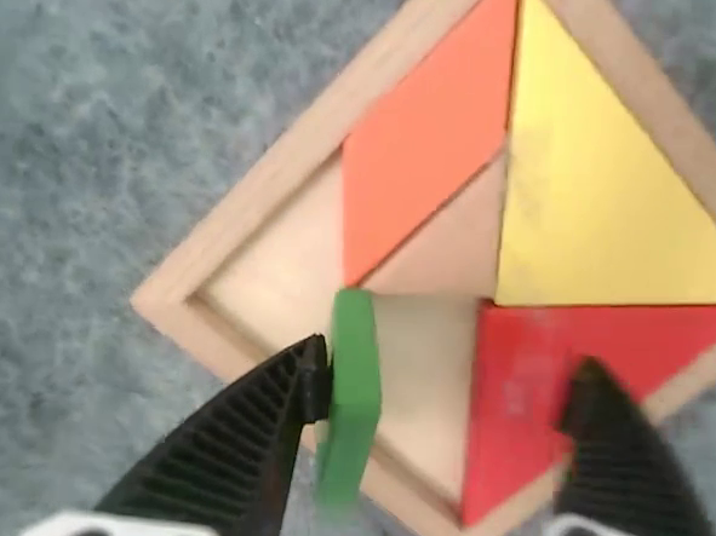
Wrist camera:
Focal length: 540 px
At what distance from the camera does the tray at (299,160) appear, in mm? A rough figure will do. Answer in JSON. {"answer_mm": 121}
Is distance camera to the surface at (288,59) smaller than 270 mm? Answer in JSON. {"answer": true}
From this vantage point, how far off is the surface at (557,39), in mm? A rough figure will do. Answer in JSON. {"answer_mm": 112}
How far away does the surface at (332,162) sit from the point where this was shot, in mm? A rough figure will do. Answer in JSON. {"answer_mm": 123}
